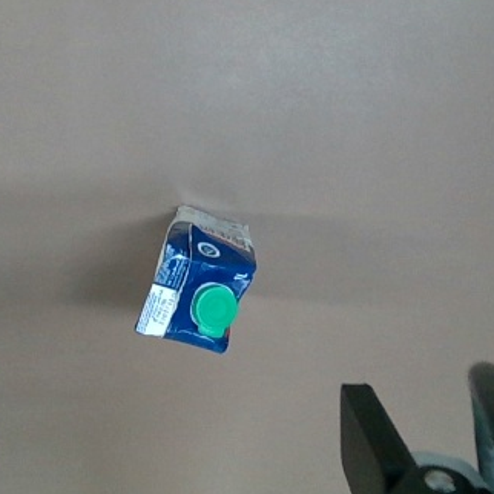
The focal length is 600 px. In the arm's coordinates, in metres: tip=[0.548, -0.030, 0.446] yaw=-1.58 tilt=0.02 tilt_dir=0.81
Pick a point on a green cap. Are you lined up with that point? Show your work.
Green cap: pixel (217, 306)
Spot straight below the gripper: (195, 191)
Error right in the image: about 0.019 m
Error up in the image: about -0.055 m
Image right, in the arm's axes = (cos(yaw), sin(yaw)) = (cos(-1.58), sin(-1.58)) = (-0.009, -1.000)
Image up, in the arm's axes = (-sin(yaw), cos(yaw)) = (1.000, -0.009)
Move = error right * image right + error up * image up = 0.019 * (-0.009, -1.000) + (-0.055) * (1.000, -0.009) = (-0.055, -0.019) m
Goal = tip + move = (0.548, -0.030) + (-0.055, -0.019) = (0.493, -0.049) m
Length of the move = sqrt((-0.055)^2 + (-0.019)^2) = 0.058 m
Lined up (within 0.02 m)? 0.058 >= 0.02, so no
